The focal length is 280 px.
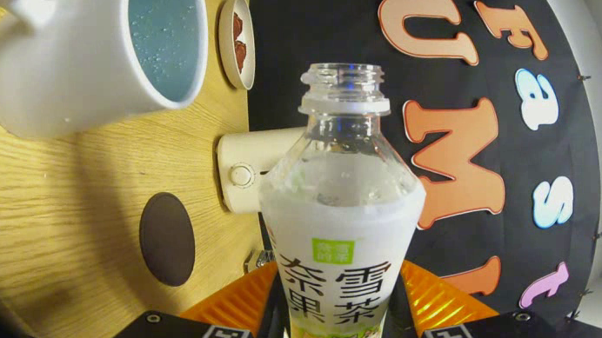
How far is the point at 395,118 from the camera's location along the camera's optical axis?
0.59m

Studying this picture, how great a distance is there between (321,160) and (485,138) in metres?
0.66

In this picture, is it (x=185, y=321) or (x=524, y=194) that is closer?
(x=185, y=321)

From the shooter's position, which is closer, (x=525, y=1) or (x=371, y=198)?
(x=371, y=198)

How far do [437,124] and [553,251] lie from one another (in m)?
0.66

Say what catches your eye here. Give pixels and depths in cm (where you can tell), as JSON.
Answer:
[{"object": "uncapped bottle", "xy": [340, 226], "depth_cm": 8.1}, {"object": "table", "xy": [37, 226]}, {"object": "dark coaster", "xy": [167, 239]}, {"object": "white cup", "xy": [98, 45]}]

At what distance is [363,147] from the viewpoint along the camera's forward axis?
0.09 meters

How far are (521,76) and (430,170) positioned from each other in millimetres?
441

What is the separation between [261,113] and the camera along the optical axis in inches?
23.61

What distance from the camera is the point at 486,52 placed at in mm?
579

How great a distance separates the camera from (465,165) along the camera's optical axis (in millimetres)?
584

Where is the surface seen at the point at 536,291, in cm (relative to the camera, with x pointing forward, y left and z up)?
(61.2, -74.1, -50.4)

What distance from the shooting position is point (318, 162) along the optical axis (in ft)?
0.29

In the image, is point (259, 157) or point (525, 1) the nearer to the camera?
point (259, 157)

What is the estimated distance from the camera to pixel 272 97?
0.60m

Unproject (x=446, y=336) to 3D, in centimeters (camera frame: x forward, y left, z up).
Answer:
(6.5, -4.2, -6.2)

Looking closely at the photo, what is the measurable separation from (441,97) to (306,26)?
0.37 m

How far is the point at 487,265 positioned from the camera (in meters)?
0.60
